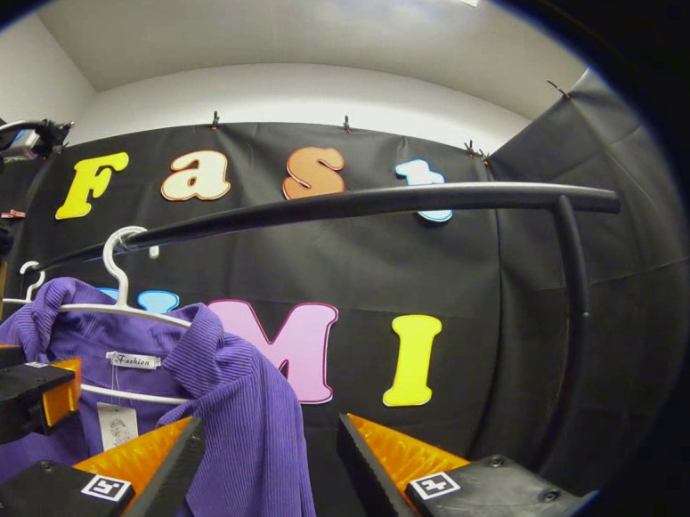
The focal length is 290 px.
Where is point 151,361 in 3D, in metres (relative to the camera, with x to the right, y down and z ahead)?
(-0.197, 0.121, 0.228)

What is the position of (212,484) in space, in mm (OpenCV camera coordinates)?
(-126, 286, 195)

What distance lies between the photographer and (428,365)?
0.789 m

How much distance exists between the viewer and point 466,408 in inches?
30.84

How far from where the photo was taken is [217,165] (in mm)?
849

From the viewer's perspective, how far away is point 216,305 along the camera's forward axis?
2.285 feet

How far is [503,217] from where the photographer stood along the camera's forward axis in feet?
3.357

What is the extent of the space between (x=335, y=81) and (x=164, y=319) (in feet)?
6.035

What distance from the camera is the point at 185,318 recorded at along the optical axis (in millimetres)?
280

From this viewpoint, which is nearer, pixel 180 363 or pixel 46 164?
pixel 180 363

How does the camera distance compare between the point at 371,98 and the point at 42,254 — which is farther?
the point at 371,98

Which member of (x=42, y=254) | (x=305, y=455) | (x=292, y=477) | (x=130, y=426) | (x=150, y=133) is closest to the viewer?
(x=130, y=426)

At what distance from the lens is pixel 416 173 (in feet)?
3.281

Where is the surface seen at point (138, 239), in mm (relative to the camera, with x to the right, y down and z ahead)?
(-196, -27, 223)

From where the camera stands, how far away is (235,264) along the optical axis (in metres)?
0.759

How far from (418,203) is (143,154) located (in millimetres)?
1077

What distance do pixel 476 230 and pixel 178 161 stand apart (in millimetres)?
1103

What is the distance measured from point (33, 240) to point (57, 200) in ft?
0.653

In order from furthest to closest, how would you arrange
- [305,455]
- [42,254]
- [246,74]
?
[246,74] → [42,254] → [305,455]

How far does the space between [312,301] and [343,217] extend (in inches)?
24.35

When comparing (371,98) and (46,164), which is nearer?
(46,164)

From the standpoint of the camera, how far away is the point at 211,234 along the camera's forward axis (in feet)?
0.679

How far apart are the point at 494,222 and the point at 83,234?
1.521m
